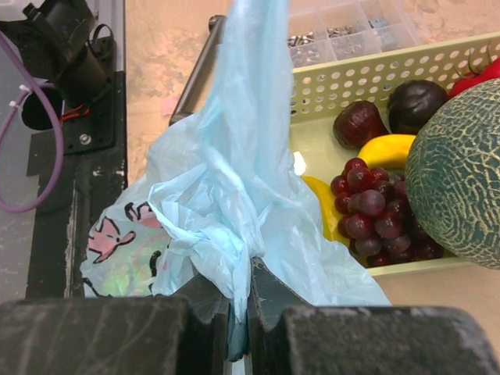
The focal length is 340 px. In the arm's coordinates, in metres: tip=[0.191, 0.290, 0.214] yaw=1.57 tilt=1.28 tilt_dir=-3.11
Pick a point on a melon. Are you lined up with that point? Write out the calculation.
Melon: pixel (491, 180)
Where the gripper would land, going straight down: (238, 252)
Offset right in the picture: about 0.128 m
Offset up in the picture: about 0.039 m
Picture right, in the arm's axes = (cos(yaw), sin(yaw)) = (cos(1.57), sin(1.57)) = (0.001, 1.000)
Picture up, in the arm's axes = (-sin(yaw), cos(yaw)) = (-1.000, 0.001)
Move = offset right * picture right + offset up * picture up = 0.128 * (0.001, 1.000) + 0.039 * (-1.000, 0.001) = (-0.039, 0.128) m
Goal = tip + move = (0.191, 0.290) + (-0.039, 0.128) = (0.152, 0.418) m
Distance to move = sqrt((-0.039)^2 + 0.128^2) = 0.134 m
Lined up (within 0.02 m)? 0.134 >= 0.02, so no
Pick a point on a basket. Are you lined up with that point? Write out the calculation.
Basket: pixel (374, 78)
Where the gripper would land, going straight down: (238, 252)
Offset right in the picture: about 0.125 m
Offset up in the picture: about 0.222 m
Picture right, in the arm's axes = (cos(yaw), sin(yaw)) = (cos(1.57), sin(1.57)) = (0.001, 1.000)
Picture up, in the arm's axes = (-sin(yaw), cos(yaw)) = (-1.000, 0.001)
Move = offset right * picture right + offset up * picture up = 0.125 * (0.001, 1.000) + 0.222 * (-1.000, 0.001) = (-0.222, 0.125) m
Goal = tip + move = (0.191, 0.290) + (-0.222, 0.125) = (-0.031, 0.415) m
Distance to move = sqrt((-0.222)^2 + 0.125^2) = 0.255 m
Lined up (within 0.02 m)? 0.255 >= 0.02, so no
